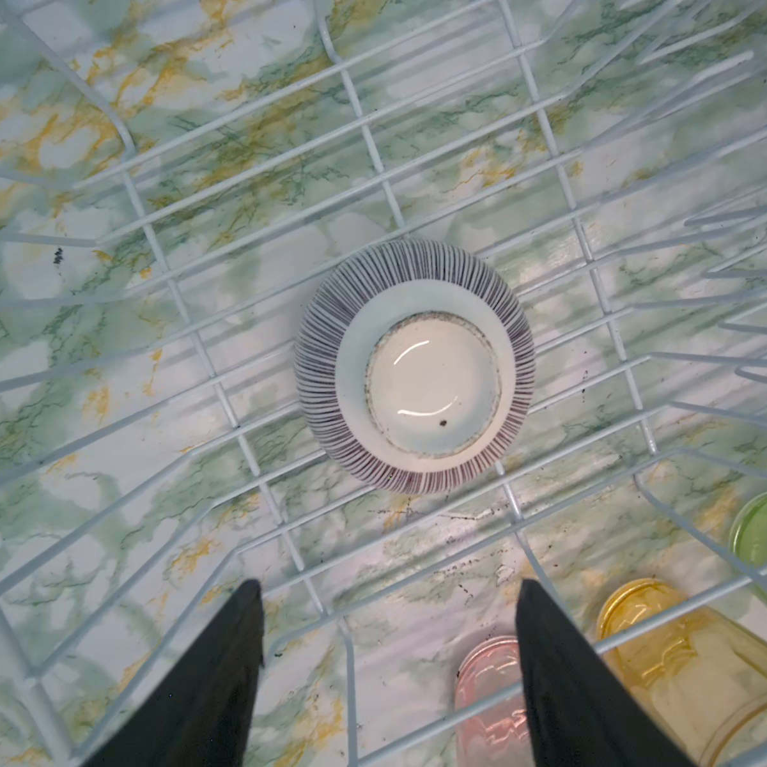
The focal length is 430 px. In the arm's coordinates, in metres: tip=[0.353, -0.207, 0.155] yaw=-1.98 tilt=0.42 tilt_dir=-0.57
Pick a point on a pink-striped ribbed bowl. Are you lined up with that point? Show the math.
Pink-striped ribbed bowl: at (415, 365)
Going straight down, the gripper lands at: (367, 477)
Gap right in the picture ≈ 0.017 m
Gap up in the picture ≈ 0.044 m
Picture right, in the arm's axes = (cos(yaw), sin(yaw)) = (cos(-1.98), sin(-1.98)) = (-0.398, -0.917)
Picture up, in the arm's axes = (-sin(yaw), cos(yaw)) = (0.917, -0.398)
Move = gap right × picture right + gap up × picture up = 0.017 × (-0.398, -0.917) + 0.044 × (0.917, -0.398) = (0.034, -0.033) m
Target = tip + move = (0.353, -0.207) + (0.034, -0.033) = (0.387, -0.240) m
Length of the move = √(0.034² + (-0.033)²) = 0.047 m
Lined up (within 0.02 m)? 0.047 ≥ 0.02, so no
